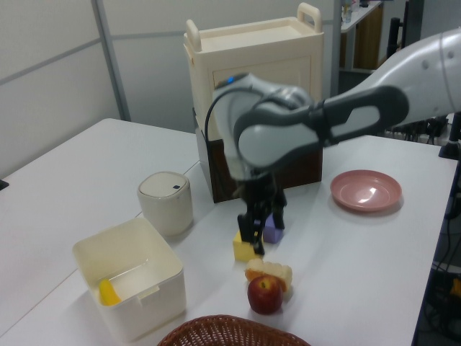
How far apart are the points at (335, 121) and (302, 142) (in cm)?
5.7
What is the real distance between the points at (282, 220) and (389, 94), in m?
0.423
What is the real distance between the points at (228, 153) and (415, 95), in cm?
33.8
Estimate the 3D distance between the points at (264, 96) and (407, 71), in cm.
23.8
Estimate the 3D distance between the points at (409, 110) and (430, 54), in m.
0.076
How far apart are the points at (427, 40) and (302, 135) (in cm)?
20.9
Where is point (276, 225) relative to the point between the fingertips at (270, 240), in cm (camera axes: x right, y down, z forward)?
1.7, -2.8, 2.9
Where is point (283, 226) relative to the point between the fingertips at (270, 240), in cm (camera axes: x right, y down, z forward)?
3.0, -2.6, 2.1
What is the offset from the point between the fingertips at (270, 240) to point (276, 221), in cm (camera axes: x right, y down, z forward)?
1.5, -3.6, 2.5
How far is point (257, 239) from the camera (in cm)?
85.4
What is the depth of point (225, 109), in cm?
75.6
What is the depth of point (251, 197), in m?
0.835
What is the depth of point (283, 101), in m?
0.706
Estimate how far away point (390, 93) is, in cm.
57.9
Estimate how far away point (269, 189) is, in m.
0.835
